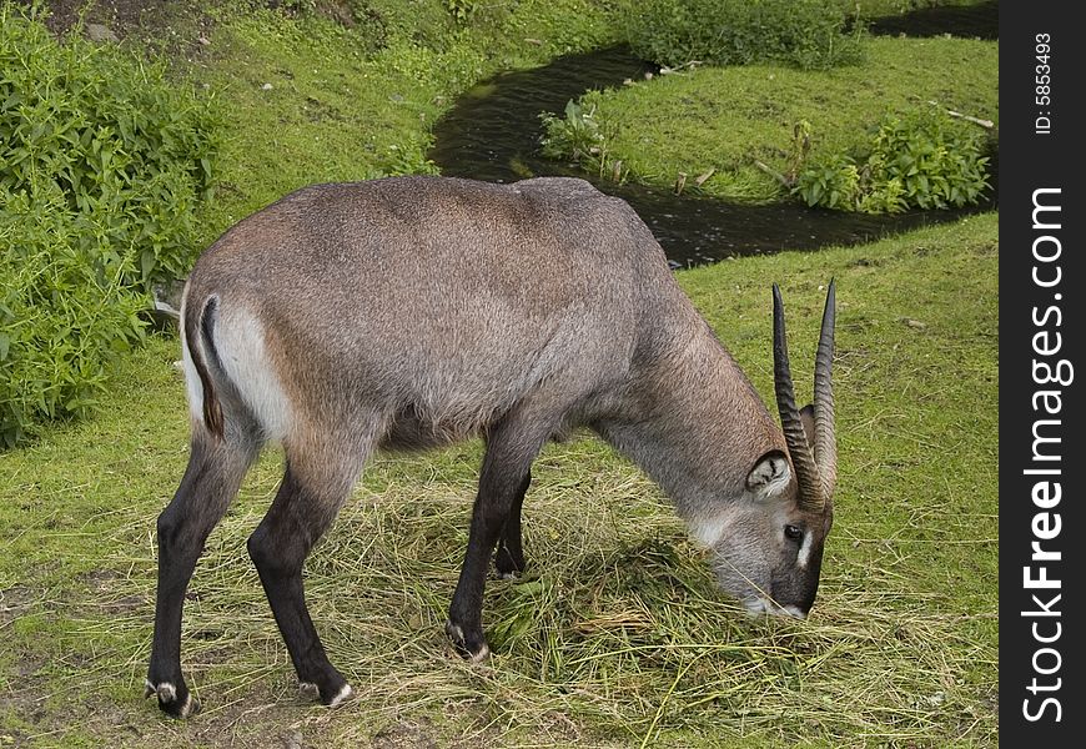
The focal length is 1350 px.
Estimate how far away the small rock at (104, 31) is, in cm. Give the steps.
Opposite edges: (86, 33), (116, 34)
Actual size: about 23.4 cm
Size in pixels = sqrt((116 - 86)^2 + (34 - 33)^2) = 30 px
Distance = focal length * actual size / size in pixels = 1350 * 23.4 / 30 = 1053.0 cm
